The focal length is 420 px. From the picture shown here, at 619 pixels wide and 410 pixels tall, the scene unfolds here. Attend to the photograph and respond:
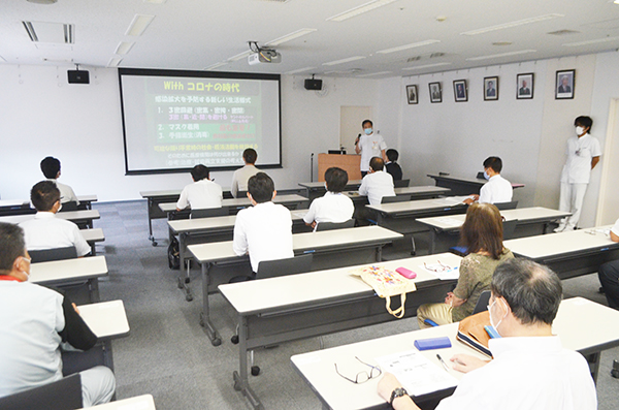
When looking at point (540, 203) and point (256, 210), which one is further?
point (540, 203)

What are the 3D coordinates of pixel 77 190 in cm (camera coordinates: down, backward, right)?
(-30, -870, -478)

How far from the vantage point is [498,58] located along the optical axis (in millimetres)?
7242

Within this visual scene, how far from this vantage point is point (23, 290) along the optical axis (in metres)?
1.57

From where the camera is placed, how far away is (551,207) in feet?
24.2

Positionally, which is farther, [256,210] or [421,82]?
[421,82]

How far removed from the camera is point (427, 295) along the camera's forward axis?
3029 millimetres

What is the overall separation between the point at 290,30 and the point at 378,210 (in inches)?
94.2

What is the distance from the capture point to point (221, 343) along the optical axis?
3.33 meters

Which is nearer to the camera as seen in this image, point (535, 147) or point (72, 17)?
point (72, 17)

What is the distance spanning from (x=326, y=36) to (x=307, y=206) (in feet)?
8.41

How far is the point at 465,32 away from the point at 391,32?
35.6 inches

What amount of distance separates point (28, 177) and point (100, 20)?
521cm

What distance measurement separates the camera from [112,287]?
449cm

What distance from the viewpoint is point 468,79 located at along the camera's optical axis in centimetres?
880

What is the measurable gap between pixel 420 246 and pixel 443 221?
1560 millimetres

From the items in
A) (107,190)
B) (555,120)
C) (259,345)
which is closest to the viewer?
(259,345)

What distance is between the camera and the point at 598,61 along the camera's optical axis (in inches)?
258

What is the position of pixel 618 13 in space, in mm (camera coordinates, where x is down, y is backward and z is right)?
(-1897, -4191, 3071)

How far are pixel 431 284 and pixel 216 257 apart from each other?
159cm

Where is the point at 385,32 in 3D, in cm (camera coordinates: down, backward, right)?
(-212, -518, 93)

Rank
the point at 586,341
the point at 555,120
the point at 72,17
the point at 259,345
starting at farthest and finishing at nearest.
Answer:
1. the point at 555,120
2. the point at 72,17
3. the point at 259,345
4. the point at 586,341

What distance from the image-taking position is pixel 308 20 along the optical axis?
455 centimetres
